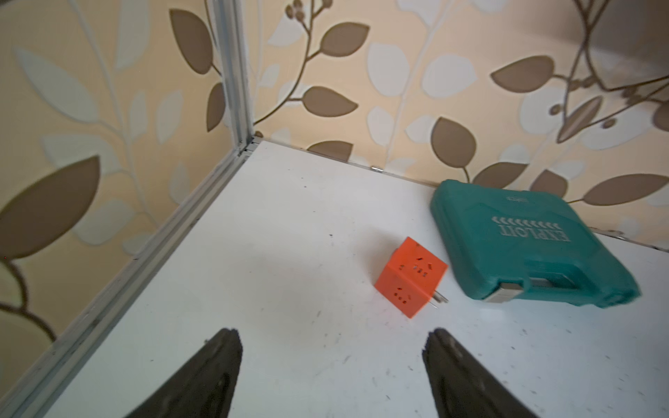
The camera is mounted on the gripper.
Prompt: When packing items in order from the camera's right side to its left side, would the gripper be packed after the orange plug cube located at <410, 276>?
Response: yes

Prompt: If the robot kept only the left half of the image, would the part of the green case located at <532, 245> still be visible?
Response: no

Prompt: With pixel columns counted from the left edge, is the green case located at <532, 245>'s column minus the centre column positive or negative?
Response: positive

